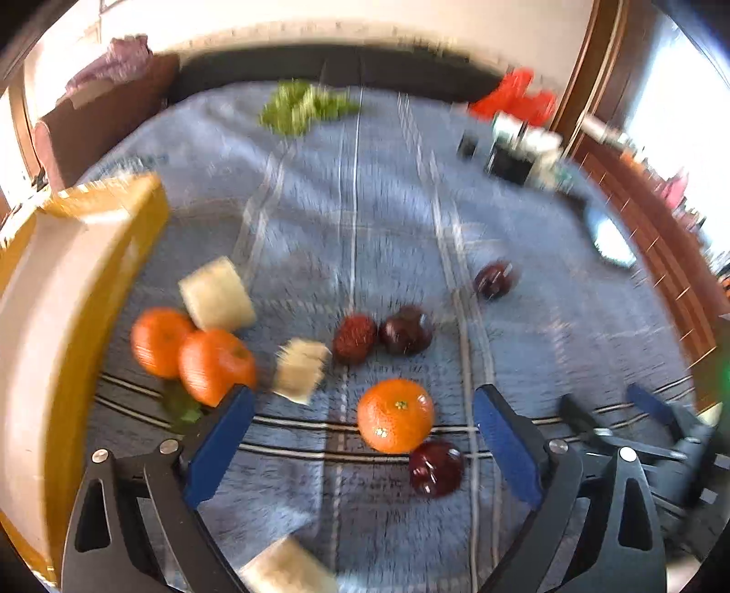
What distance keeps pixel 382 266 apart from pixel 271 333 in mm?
89

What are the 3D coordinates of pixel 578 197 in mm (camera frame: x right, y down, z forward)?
(352, -178, 333)

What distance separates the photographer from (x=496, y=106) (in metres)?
0.80

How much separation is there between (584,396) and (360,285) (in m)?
0.19

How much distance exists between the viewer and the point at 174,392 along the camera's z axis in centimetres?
12.0

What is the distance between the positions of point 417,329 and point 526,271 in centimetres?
13.9

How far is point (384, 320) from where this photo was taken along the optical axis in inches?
6.77

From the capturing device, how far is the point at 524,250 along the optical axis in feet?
0.78

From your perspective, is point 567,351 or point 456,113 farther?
point 456,113

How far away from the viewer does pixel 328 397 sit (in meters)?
0.14

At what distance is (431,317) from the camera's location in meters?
0.18

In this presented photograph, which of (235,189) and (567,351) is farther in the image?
(235,189)

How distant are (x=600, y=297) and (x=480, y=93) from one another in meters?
1.35

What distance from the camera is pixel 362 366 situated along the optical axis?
0.15m

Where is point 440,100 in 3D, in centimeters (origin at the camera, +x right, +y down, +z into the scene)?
(37.1, -99.8, 105.1)

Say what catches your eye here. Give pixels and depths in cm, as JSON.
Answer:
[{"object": "round orange mandarin", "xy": [394, 413], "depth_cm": 11.5}]

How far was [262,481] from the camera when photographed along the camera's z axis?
0.363 ft

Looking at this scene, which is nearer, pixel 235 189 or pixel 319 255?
pixel 319 255
